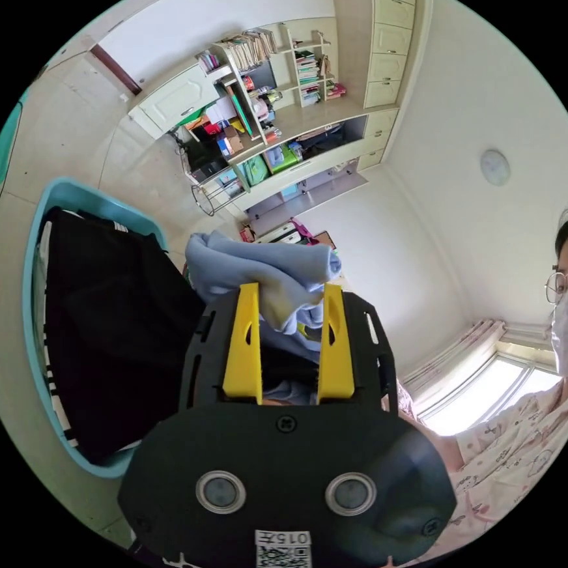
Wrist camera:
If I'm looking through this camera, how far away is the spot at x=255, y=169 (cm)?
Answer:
257.5 cm
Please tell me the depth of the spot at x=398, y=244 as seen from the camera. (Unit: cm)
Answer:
322.5 cm
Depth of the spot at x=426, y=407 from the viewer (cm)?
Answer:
191.1 cm
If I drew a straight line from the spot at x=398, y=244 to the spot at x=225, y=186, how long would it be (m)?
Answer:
3.415 m
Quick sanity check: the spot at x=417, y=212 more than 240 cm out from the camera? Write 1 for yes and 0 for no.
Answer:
1
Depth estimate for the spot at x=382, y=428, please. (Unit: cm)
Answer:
4.2 cm
